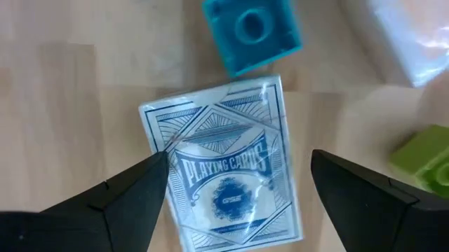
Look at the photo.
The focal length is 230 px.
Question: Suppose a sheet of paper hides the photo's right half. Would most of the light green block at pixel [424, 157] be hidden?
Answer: yes

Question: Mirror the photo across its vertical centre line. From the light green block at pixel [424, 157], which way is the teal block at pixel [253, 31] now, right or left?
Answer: right

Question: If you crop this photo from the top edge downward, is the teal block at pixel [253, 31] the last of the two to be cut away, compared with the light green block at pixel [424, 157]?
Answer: no

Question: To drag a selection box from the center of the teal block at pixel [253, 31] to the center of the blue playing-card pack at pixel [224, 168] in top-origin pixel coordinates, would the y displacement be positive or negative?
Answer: positive

